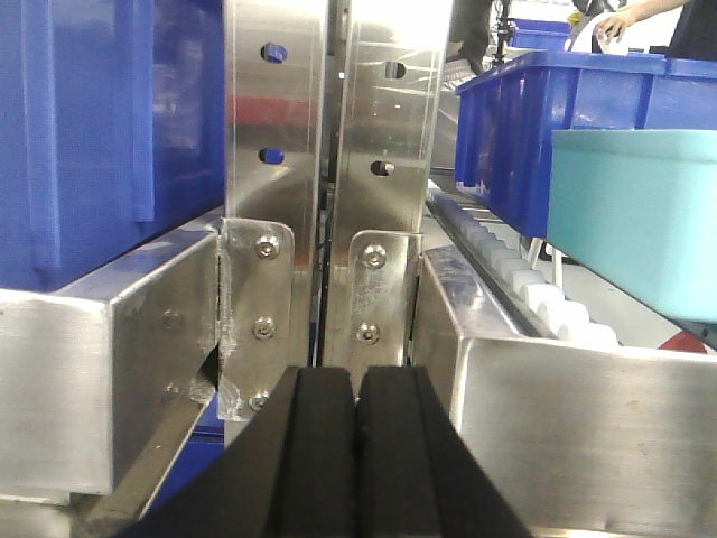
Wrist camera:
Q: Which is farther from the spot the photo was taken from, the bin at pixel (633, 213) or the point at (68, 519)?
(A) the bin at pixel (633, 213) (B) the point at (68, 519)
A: A
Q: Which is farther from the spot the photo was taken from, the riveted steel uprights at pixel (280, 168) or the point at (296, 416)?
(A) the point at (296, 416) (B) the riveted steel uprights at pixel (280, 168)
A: B
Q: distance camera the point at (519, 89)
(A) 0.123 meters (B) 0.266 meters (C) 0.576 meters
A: C
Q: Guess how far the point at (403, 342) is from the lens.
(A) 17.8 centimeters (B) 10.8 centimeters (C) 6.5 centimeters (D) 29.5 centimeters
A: D
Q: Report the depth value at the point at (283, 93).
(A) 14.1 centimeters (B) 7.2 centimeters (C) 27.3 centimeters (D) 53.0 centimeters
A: C
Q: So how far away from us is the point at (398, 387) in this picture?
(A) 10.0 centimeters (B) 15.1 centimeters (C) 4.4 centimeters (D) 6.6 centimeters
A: A
